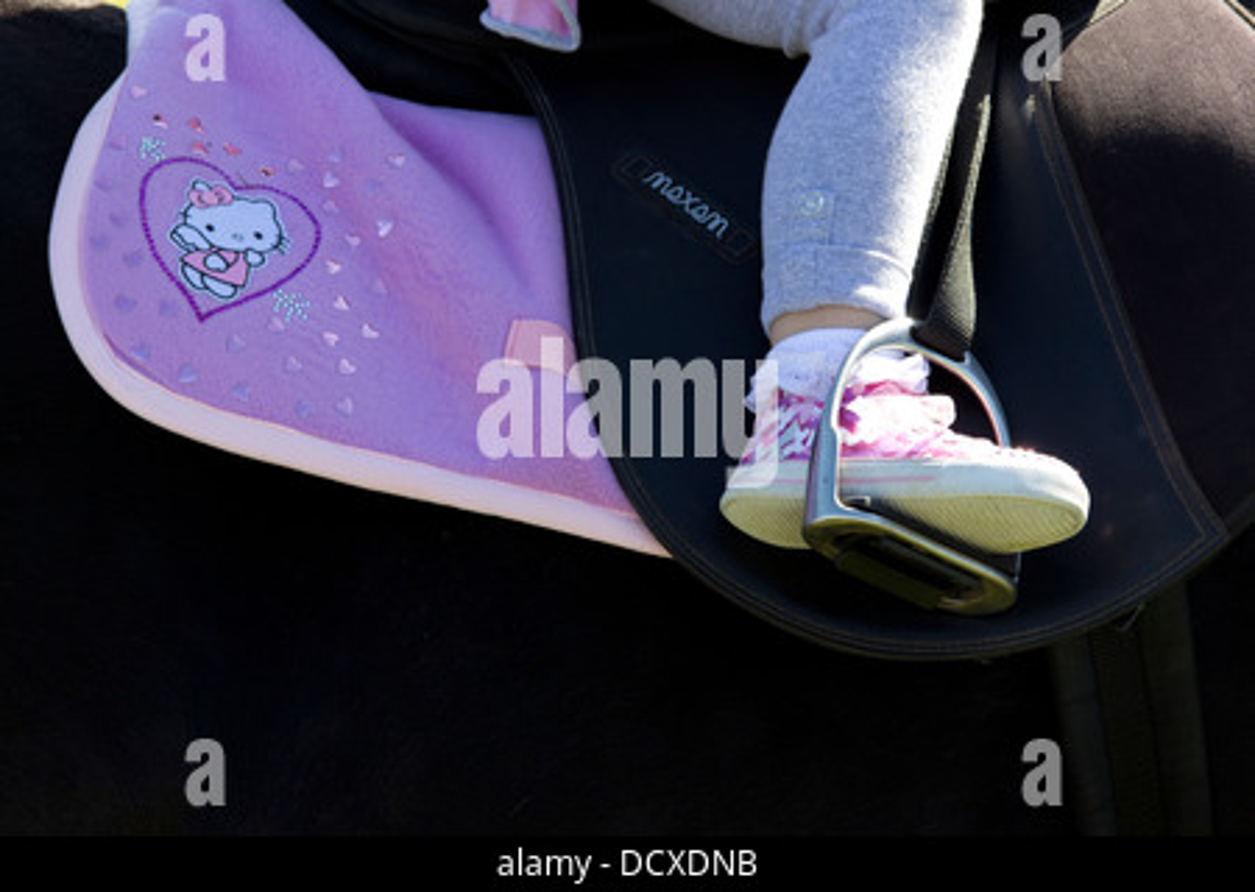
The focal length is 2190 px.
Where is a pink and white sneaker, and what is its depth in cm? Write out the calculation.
Position in the image: (904, 475)
Edges: (743, 455), (1089, 497)
Span in pixels = sqrt((1089 - 743)^2 + (497 - 455)^2) = 349 px
Physical span: about 16.6 cm
Distance from the camera = focal length * physical span / span in pixels = 2190 * 16.6 / 349 = 104.2 cm
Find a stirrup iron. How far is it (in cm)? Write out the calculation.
Position in the image: (888, 536)
Edges: (857, 344), (930, 609)
Span in pixels = sqrt((930 - 857)^2 + (609 - 344)^2) = 275 px
Physical span: about 13.3 cm
Distance from the camera = focal length * physical span / span in pixels = 2190 * 13.3 / 275 = 105.9 cm
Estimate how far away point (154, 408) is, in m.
1.11
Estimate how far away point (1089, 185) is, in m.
1.16
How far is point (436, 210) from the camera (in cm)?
116.1
